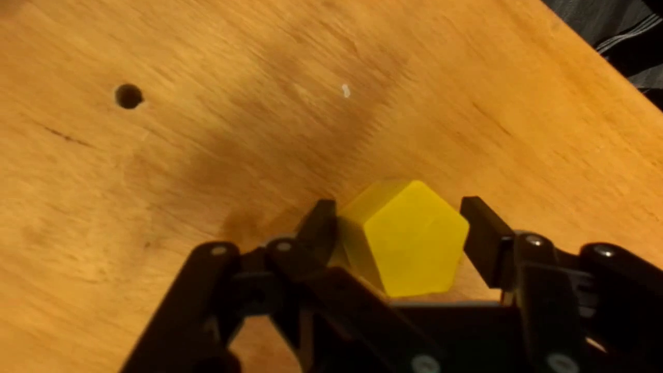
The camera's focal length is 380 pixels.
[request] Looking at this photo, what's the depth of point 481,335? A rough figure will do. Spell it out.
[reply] Nine centimetres.
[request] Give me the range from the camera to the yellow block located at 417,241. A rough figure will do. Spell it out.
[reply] Fourteen centimetres.
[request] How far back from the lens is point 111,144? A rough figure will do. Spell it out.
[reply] Sixteen centimetres.
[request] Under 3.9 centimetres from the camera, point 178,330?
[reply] No.
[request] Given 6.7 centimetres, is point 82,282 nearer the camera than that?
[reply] No.
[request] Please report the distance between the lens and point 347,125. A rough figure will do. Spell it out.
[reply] Eighteen centimetres.
